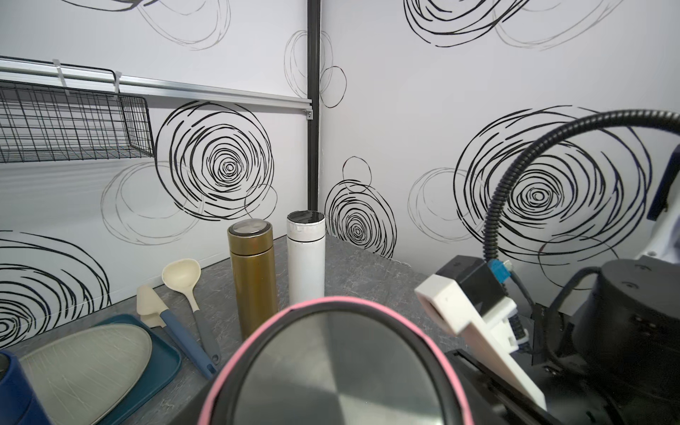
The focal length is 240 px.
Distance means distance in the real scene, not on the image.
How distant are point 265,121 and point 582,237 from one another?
82.3cm

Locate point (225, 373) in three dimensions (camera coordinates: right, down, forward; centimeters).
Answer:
(-3.1, 4.0, 6.4)

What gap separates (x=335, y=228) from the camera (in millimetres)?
925

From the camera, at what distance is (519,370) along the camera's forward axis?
0.145 meters

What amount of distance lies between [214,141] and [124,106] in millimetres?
190

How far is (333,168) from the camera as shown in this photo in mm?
861

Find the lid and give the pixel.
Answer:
[338,372]

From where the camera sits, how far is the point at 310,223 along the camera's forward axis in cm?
36.4

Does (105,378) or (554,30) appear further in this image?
(554,30)

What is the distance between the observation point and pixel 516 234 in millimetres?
550

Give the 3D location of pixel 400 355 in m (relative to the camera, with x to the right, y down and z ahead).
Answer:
(0.018, 0.038, 0.068)

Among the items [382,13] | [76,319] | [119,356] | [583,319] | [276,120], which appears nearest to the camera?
[583,319]

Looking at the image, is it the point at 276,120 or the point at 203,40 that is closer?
the point at 203,40

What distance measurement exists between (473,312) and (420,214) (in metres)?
0.560

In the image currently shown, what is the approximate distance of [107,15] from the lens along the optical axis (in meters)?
0.438

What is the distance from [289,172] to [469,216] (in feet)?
1.904

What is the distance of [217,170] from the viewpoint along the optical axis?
0.659 m

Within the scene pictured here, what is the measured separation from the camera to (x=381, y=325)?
0.075 meters
